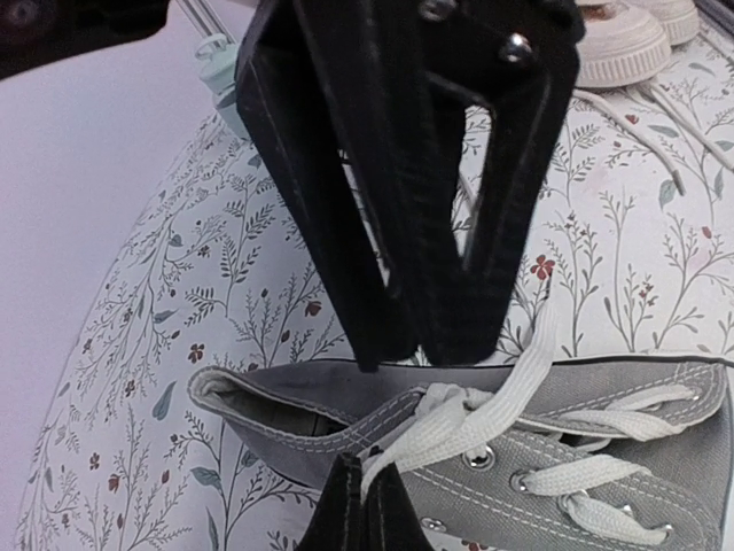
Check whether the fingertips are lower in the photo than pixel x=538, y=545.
No.
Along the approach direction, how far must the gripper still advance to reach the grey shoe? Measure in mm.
Looks like 47 mm.
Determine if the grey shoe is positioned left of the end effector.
Yes.
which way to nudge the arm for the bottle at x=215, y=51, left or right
From what I can see, left.
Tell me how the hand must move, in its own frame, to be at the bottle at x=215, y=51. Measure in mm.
It's 161 mm to the left, 147 mm up and 357 mm forward in the gripper's frame.
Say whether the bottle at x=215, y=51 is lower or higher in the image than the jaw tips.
The bottle at x=215, y=51 is higher in the image.
